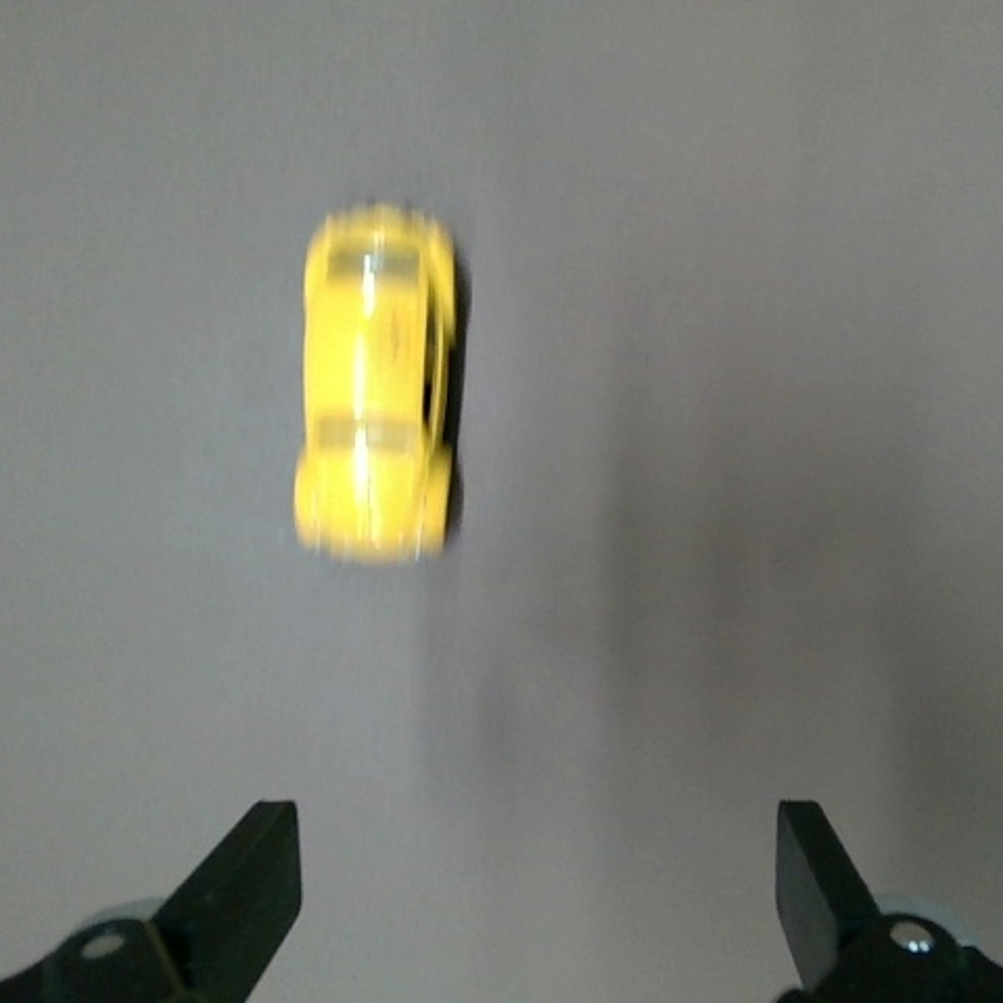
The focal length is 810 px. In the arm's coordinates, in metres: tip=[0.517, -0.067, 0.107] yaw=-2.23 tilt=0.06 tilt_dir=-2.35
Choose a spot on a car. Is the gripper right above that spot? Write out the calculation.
Car: pixel (375, 383)
Going straight down, the gripper lands at: (543, 662)
Offset right in the picture ≈ -0.046 m
Offset up in the picture ≈ 0.092 m
Picture right, in the arm's axes = (cos(yaw), sin(yaw)) = (cos(-2.23), sin(-2.23)) = (-0.612, -0.790)
Picture up, in the arm's axes = (-sin(yaw), cos(yaw)) = (0.790, -0.612)
Move = offset right × picture right + offset up × picture up = -0.046 × (-0.612, -0.790) + 0.092 × (0.790, -0.612) = (0.101, -0.020) m
Goal = tip + move = (0.517, -0.067) + (0.101, -0.020) = (0.618, -0.087) m
Length of the move = √(0.101² + (-0.020)²) = 0.103 m
Lined up (within 0.02 m)? 0.103 ≥ 0.02, so no
